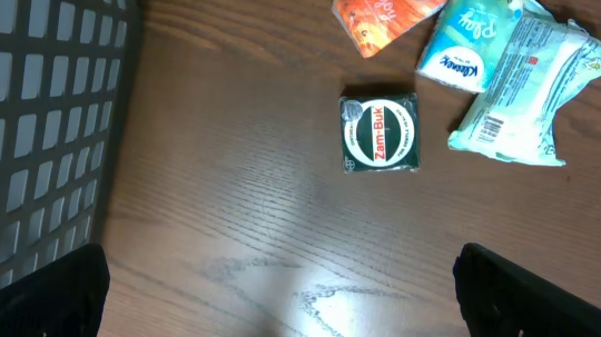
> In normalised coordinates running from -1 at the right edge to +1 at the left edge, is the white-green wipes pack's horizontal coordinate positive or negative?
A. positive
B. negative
B. negative
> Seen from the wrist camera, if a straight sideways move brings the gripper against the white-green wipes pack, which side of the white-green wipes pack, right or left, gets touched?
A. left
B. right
A. left
